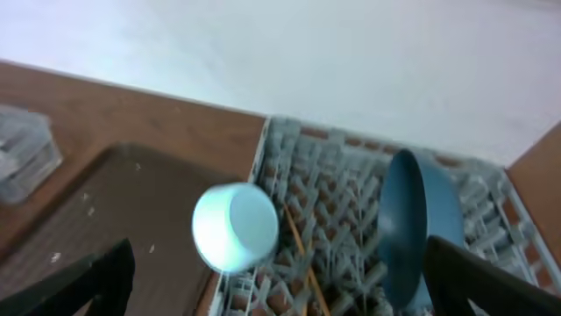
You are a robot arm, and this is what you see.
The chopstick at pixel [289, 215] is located 42.1 cm from the end effector's fingertips.
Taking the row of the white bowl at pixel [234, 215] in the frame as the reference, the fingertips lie below it.
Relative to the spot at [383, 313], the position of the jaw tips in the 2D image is higher.
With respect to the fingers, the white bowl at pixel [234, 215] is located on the left.
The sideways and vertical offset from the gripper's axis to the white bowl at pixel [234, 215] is 5.3 cm left and 13.4 cm down.
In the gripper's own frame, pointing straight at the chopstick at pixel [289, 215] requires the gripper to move down.
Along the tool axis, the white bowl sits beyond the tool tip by 20.8 cm.
